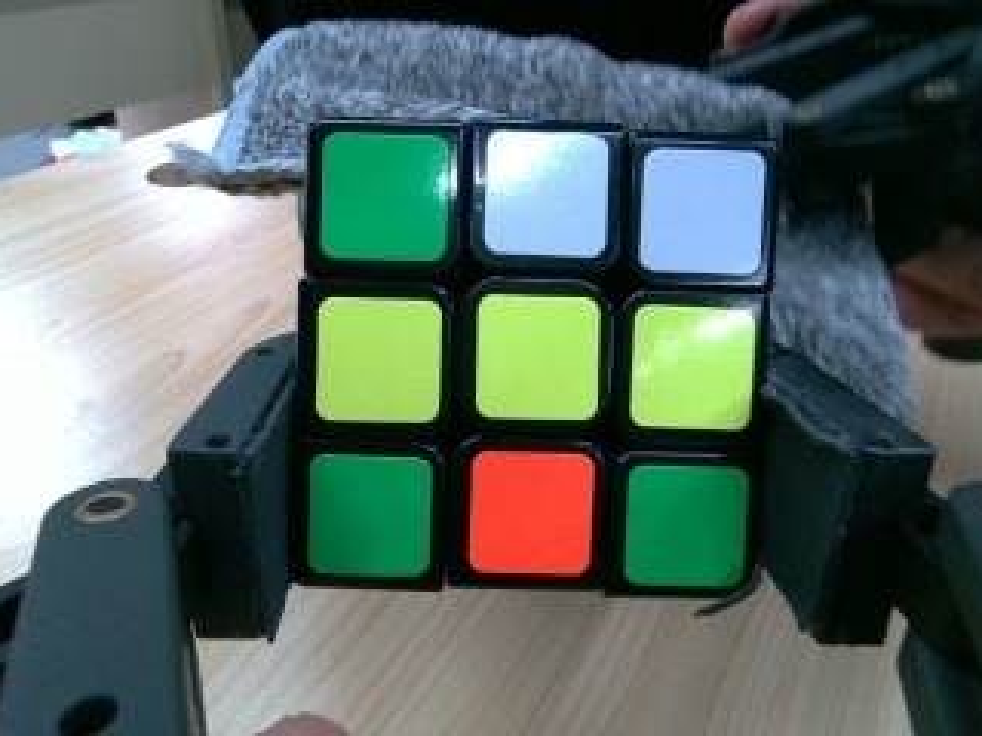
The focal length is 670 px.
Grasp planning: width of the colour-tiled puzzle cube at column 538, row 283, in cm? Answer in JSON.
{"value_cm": 5.8}

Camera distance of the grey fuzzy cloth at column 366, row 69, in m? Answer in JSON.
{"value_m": 0.147}

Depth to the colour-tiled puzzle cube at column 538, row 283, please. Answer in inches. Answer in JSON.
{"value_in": 3.3}

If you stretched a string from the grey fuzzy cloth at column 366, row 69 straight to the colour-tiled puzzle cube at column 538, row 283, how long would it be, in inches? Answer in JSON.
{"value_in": 3.5}

